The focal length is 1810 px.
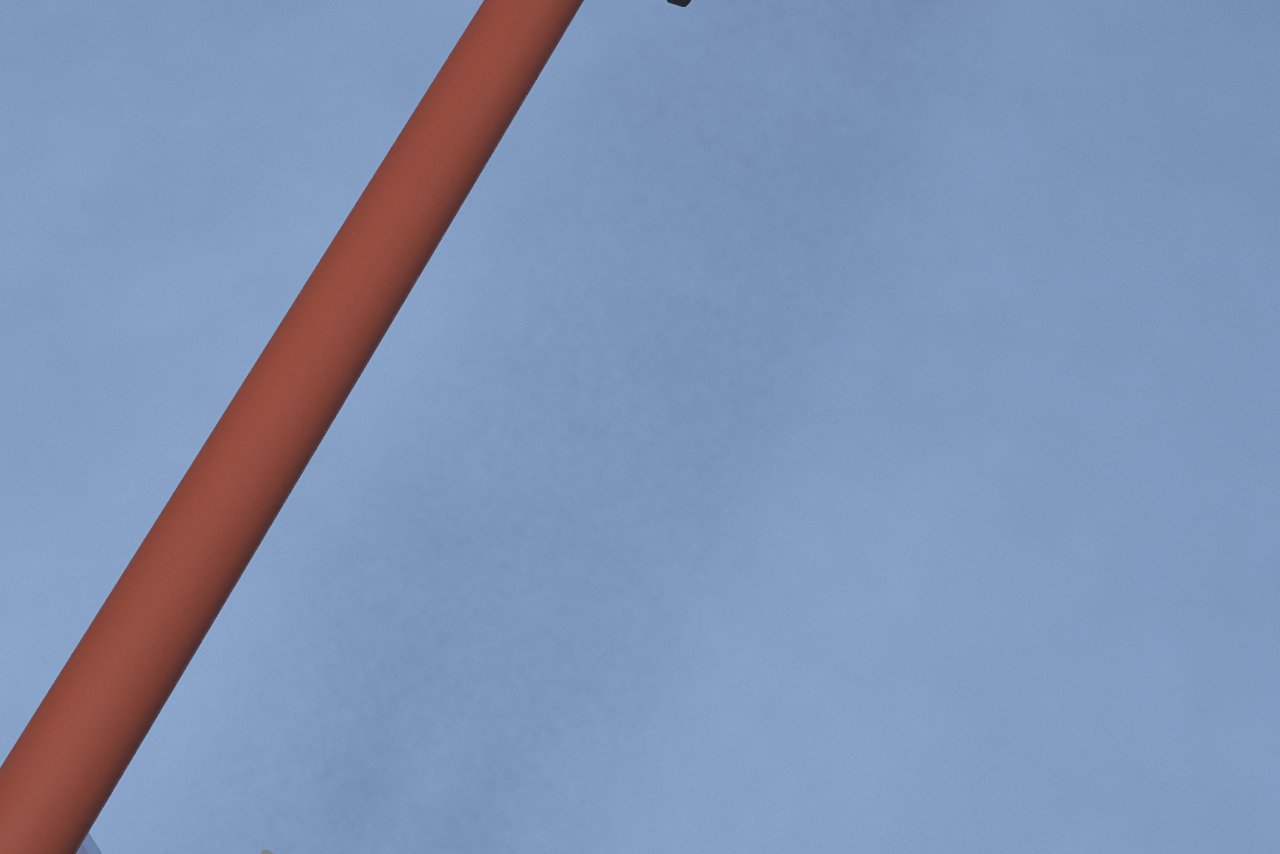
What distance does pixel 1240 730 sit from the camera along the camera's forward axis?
421mm

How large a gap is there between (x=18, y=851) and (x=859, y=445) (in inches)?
10.79

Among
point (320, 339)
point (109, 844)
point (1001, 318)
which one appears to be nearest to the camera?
point (320, 339)

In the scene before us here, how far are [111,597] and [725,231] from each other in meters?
0.277

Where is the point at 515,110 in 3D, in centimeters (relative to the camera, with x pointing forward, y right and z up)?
(28.5, -2.0, 5.0)

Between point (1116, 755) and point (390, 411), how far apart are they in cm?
19.6

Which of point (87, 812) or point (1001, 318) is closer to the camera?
point (87, 812)

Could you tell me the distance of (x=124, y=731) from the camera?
23.1 cm

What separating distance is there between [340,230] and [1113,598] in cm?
24.2

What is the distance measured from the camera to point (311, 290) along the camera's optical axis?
261 mm

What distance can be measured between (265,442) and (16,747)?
51mm

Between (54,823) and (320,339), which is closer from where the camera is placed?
(54,823)

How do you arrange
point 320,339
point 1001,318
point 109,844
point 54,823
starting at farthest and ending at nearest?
point 1001,318 → point 109,844 → point 320,339 → point 54,823

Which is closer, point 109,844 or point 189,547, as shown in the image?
point 189,547

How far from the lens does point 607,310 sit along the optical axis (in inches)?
18.79

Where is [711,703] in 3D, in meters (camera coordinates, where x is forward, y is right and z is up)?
(0.424, 0.017, -0.065)

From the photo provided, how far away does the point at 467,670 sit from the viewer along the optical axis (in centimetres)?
42.9

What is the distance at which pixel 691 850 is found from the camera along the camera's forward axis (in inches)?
16.04

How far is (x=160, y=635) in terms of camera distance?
0.236 meters

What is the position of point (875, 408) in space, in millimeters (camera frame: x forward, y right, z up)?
(462, 60, 5)

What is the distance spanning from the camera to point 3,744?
420 mm

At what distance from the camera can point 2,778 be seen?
0.742 ft

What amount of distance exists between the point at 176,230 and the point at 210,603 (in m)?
0.269
